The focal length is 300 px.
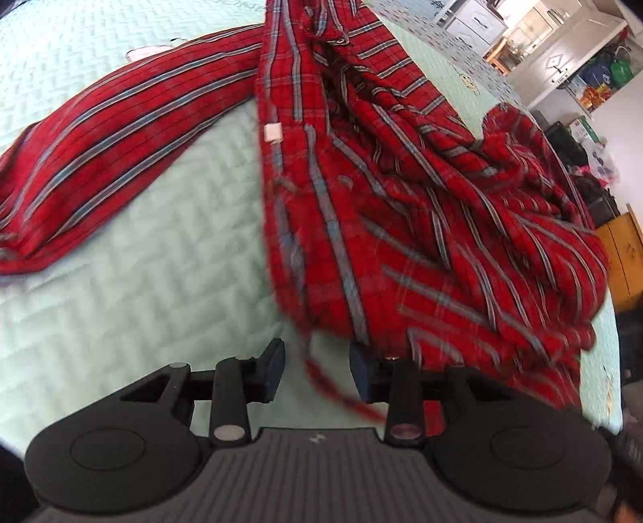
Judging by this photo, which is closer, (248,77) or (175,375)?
(175,375)

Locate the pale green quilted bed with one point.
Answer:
(132, 274)

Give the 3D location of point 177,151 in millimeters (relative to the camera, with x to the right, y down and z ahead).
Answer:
(-89, -76, 155)

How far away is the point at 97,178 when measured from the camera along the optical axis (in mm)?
120

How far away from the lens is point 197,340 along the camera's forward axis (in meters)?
0.130

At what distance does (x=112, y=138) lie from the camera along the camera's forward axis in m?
0.124

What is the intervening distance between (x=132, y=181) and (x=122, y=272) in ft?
0.174

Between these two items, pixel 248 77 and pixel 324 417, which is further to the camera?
pixel 248 77

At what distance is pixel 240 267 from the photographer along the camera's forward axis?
0.153 m

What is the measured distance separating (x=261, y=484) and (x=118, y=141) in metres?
0.177

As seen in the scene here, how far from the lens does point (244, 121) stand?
0.188 meters

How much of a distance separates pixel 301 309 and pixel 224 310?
0.127ft

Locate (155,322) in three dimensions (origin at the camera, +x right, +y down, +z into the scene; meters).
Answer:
(-0.079, 0.023, 0.124)

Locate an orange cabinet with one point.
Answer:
(622,257)

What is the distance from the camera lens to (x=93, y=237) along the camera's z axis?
0.121 meters

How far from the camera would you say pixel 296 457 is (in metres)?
0.051

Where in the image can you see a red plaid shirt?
[361,169]

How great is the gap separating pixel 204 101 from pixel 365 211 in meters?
0.136

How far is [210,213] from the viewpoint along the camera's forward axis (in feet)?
0.511

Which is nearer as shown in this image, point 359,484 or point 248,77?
point 359,484
